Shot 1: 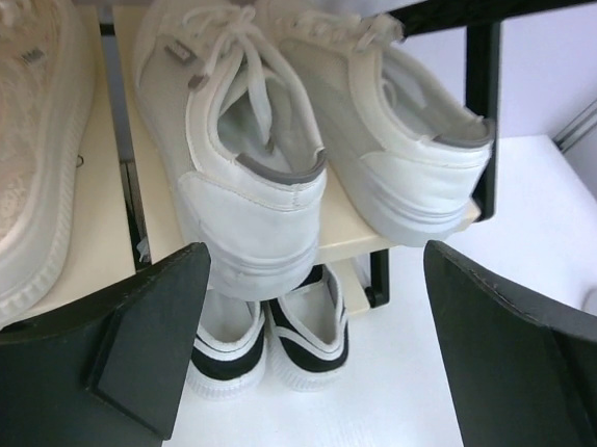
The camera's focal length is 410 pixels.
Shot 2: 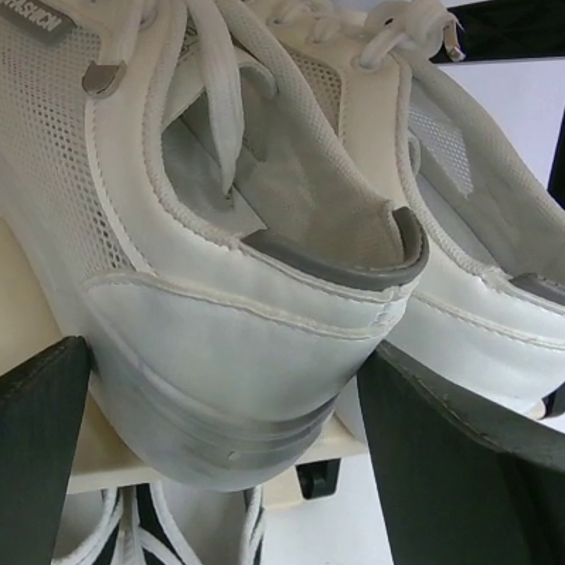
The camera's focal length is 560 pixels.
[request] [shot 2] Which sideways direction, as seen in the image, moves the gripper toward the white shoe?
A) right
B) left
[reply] A
